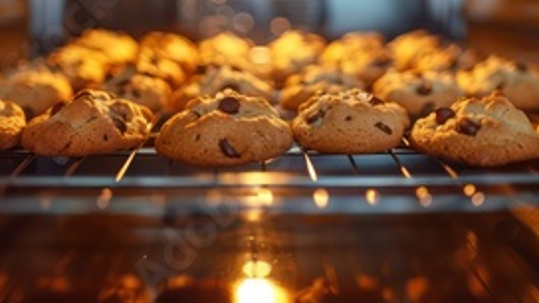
Q1. What distance is the spot at pixel (256,125) from the camera at?
a) 0.768 m
b) 1.611 m
c) 3.376 m
d) 7.077 m
A1. a) 0.768 m

Q2. What's the spatial distance between the golden brown cookie at (478,133) and the chocolate chip cookie at (224,131)?
a) 0.186 m
b) 0.133 m
c) 0.262 m
A2. b) 0.133 m

Q3. In this image, which is closer: the spot at pixel (369,4) or the chocolate chip cookie at (224,131)?
a) the spot at pixel (369,4)
b) the chocolate chip cookie at (224,131)
A3. b) the chocolate chip cookie at (224,131)

Q4. How far does the camera sit from the golden brown cookie at (478,133)?
a) 0.756 m
b) 1.474 m
A4. a) 0.756 m

Q5. How far does the spot at pixel (50,159) lie from the point of view of this shot?
a) 0.494 m
b) 0.778 m
A5. b) 0.778 m

Q6. Checking: how far is the spot at pixel (36,143) from my camera right now?
a) 0.764 m
b) 0.348 m
A6. a) 0.764 m

Q7. If you measured straight from the spot at pixel (369,4) to the spot at pixel (256,125) with a ruler, what would you get?
a) 0.479 m
b) 0.235 m
A7. a) 0.479 m

